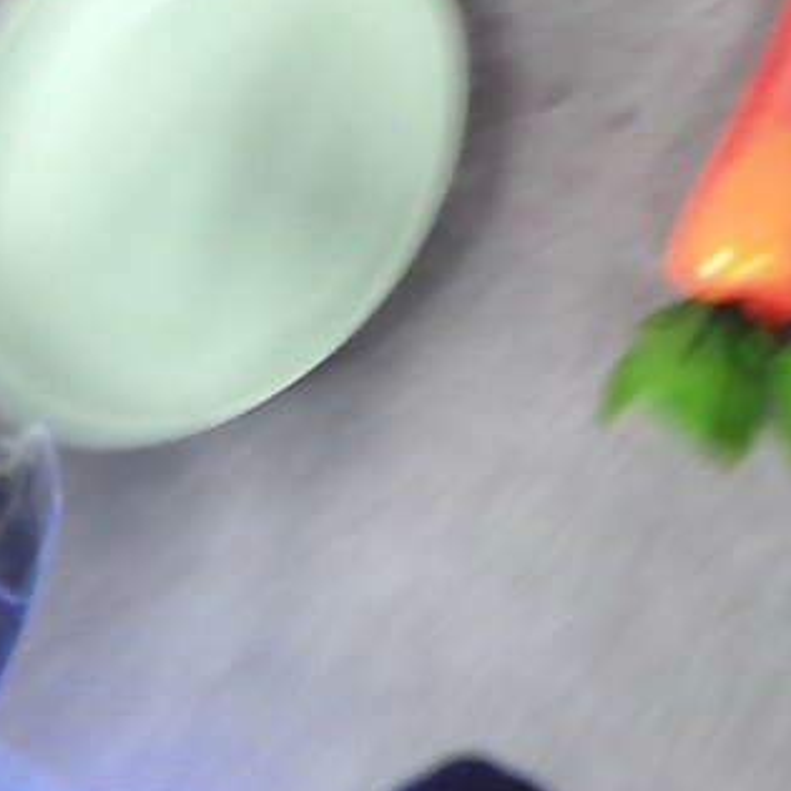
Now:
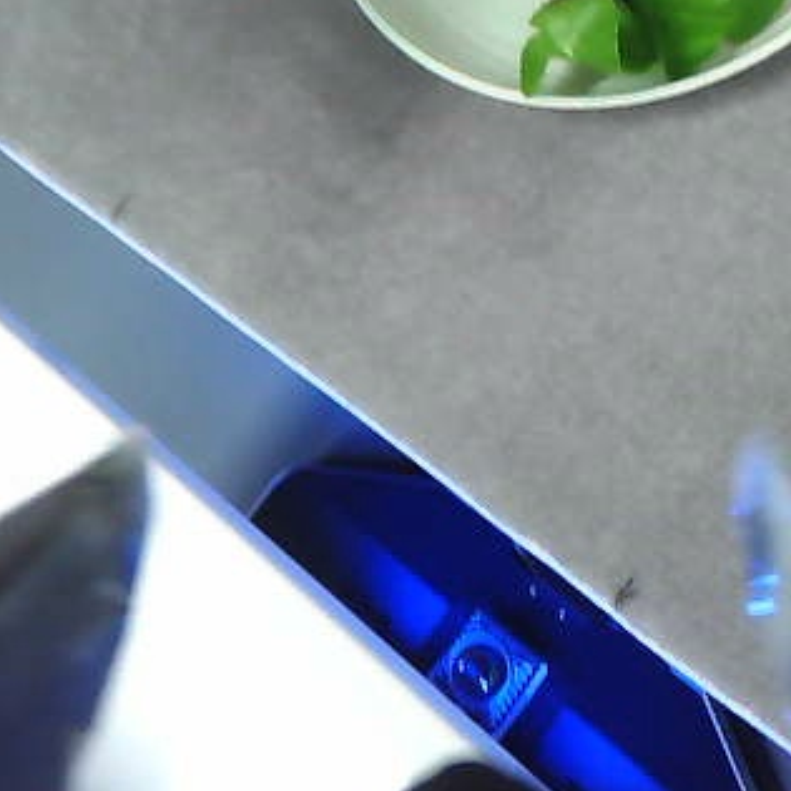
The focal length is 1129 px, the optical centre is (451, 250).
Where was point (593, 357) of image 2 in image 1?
[244, 676]
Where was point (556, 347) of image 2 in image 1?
[208, 672]
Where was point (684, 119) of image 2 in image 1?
[300, 407]
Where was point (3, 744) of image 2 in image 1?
on the gripper
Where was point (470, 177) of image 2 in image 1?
[115, 503]
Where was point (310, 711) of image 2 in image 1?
out of view
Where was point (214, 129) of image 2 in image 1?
out of view
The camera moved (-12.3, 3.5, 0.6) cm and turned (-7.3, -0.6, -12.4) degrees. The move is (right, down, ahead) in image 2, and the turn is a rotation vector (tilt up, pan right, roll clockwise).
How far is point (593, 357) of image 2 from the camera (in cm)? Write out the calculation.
Same point in image 1: (244, 676)
Lens distortion: small
Corrected for the turn = (244, 676) rotated by (7.3, 0.6, 12.4) degrees = (195, 469)
Shift in x = 195 - 593 = -398 px
Pixels from centre = 195 - 451 = -256 px
Depth = (focal length * move right - pixels from centre * move ahead) / shift = (1129 * (-12.3) - (-256) * 0.6) / (-398) = (-13886.7 - (-153.6)) / (-398) = -13733.1 / (-398) = 34.5 cm
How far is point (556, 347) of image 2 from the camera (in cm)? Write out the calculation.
Same point in image 1: (208, 672)
Lens distortion: small
Corrected for the turn = (208, 672) rotated by (7.3, 0.6, 12.4) degrees = (162, 457)
Shift in x = 162 - 556 = -394 px
Pixels from centre = 162 - 451 = -289 px
Depth = (focal length * move right - pixels from centre * move ahead) / shift = (1129 * (-12.3) - (-289) * 0.6) / (-394) = (-13886.7 - (-173.4)) / (-394) = -13713.3 / (-394) = 34.8 cm
